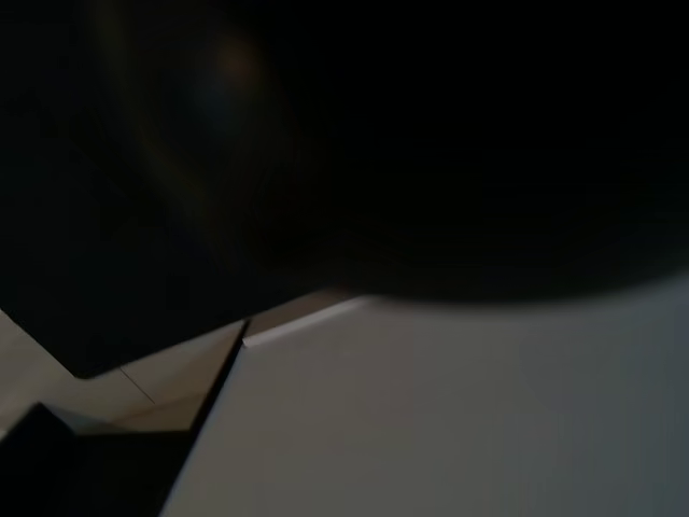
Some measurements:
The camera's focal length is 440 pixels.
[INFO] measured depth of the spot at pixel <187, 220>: 7 inches
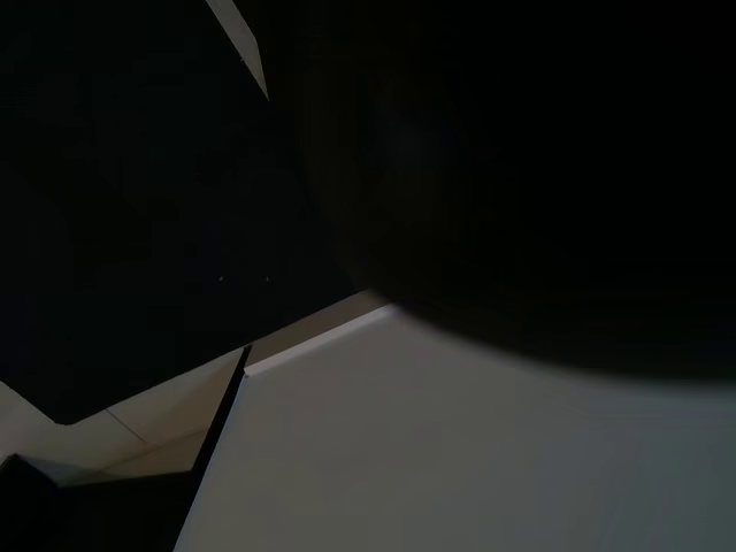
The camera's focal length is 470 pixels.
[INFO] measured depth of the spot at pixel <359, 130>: 6 inches
